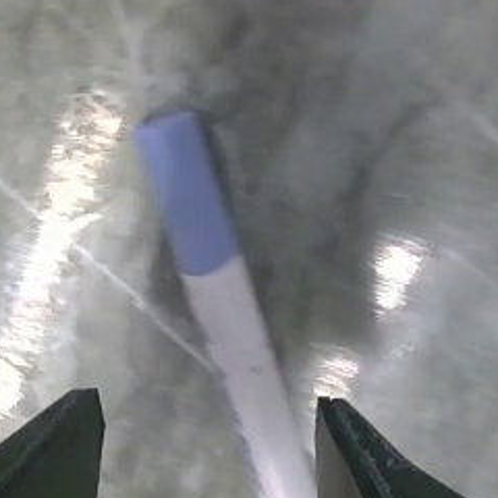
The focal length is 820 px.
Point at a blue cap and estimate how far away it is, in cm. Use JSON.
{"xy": [171, 142], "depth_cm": 15.4}
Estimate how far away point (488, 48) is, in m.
0.153
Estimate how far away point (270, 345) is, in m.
0.175
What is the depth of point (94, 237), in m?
0.169
